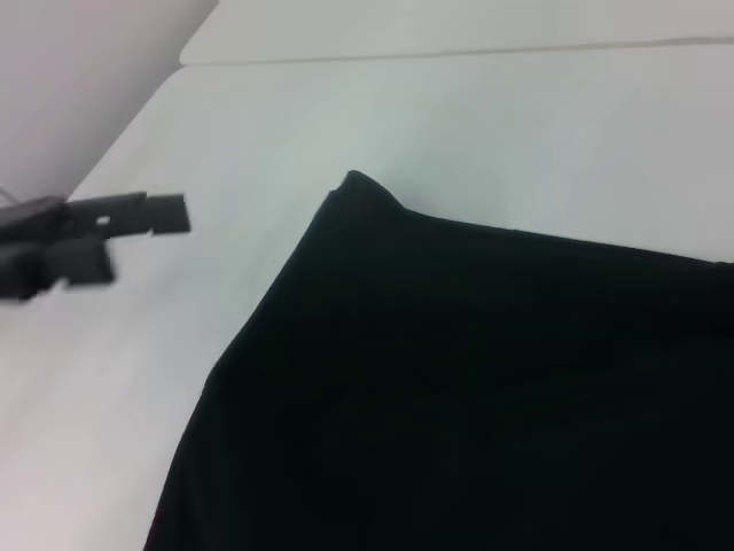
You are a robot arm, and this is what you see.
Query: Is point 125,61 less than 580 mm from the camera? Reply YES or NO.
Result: NO
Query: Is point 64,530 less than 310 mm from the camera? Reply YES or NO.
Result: NO
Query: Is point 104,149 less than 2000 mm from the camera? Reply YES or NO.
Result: YES
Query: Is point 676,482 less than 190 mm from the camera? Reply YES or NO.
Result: NO
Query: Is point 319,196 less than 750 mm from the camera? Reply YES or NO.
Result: YES
